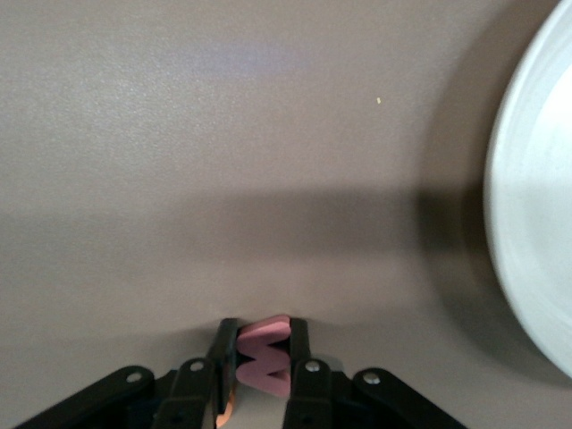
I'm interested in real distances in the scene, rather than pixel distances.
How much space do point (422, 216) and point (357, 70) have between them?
0.223ft

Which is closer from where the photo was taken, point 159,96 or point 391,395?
point 391,395

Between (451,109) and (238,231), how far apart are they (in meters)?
0.104

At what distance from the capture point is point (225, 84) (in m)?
0.141

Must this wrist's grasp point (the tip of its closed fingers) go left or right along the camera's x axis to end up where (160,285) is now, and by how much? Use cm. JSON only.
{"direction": "left", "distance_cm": 4.5}

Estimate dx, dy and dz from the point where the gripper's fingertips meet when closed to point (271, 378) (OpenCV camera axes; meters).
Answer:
(0.003, 0.012, -0.012)

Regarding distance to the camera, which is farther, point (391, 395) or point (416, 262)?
point (416, 262)

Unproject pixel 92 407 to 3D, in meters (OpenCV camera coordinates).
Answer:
(-0.055, 0.054, 0.097)

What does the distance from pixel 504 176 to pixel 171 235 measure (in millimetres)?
136

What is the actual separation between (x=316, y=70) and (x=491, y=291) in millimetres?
125

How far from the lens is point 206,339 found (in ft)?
0.512

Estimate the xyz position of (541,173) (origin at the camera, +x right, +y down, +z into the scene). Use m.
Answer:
(0.106, -0.018, 0.144)

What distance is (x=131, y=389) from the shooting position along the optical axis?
0.342ft

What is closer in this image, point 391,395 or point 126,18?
point 391,395

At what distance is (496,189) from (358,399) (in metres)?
0.087

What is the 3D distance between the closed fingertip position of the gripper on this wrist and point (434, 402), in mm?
86

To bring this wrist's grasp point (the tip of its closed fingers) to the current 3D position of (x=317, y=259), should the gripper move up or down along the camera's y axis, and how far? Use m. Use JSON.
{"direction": "up", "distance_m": 0.041}

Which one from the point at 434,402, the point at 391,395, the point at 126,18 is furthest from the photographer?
the point at 434,402

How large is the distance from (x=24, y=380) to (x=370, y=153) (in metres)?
0.185

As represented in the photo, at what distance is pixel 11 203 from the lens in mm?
145

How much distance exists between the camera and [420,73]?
142 millimetres

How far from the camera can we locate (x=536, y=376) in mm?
163

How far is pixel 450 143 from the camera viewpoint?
0.146 meters

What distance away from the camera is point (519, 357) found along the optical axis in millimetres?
162

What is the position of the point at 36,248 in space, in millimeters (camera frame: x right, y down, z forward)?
(-109, 14, 148)

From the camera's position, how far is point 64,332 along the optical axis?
6.04 inches

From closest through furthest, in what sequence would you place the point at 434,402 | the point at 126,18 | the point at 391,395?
the point at 391,395 → the point at 126,18 → the point at 434,402
